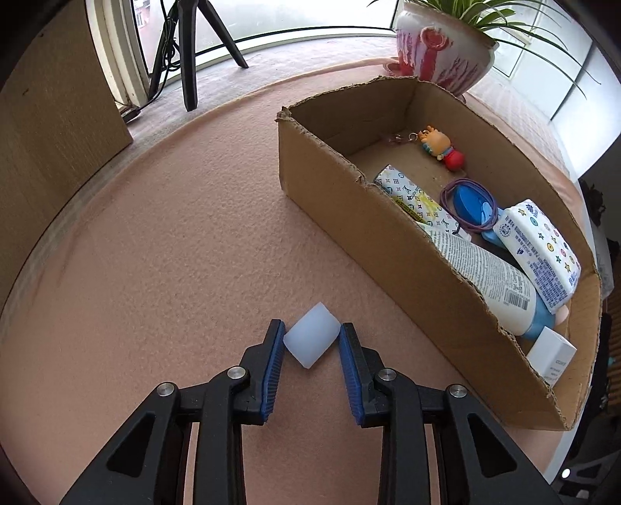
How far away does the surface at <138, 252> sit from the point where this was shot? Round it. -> 14 cm
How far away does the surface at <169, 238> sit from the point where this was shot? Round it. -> 14 cm
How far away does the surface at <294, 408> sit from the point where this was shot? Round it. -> 11 cm
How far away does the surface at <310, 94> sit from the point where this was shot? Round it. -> 23 cm
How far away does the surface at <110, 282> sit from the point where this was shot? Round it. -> 13 cm
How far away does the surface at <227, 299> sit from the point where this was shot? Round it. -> 13 cm
